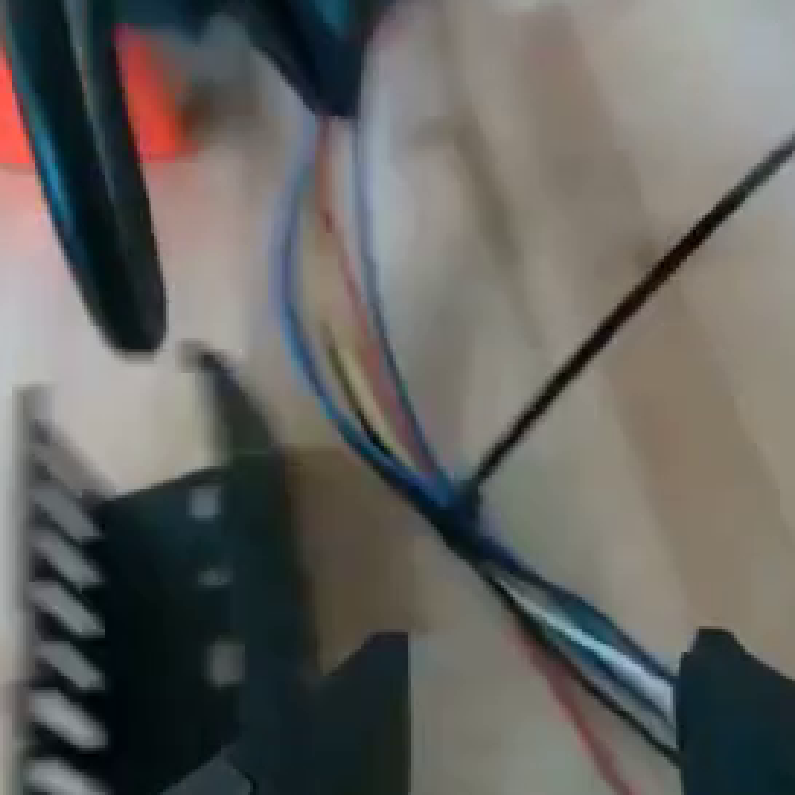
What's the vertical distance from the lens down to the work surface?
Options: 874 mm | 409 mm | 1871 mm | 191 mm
191 mm
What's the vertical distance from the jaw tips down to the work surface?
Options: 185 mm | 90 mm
90 mm
